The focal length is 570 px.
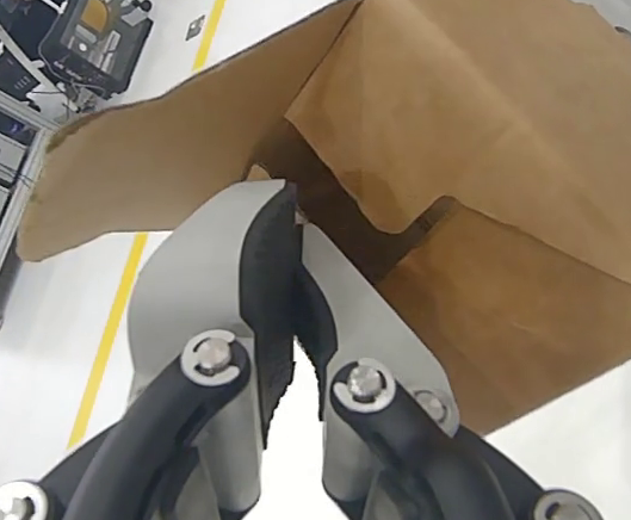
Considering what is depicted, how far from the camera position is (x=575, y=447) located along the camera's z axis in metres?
0.391

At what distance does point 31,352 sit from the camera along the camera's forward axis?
2521mm

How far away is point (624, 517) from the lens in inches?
14.14

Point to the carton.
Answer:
(512, 123)

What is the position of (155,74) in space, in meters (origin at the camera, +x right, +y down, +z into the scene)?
(-0.793, -0.921, 2.758)

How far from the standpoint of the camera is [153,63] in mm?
2836

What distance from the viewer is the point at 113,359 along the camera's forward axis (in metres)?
2.053

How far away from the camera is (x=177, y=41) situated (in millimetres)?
2738

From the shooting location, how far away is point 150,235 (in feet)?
7.225

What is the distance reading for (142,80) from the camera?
2835 mm
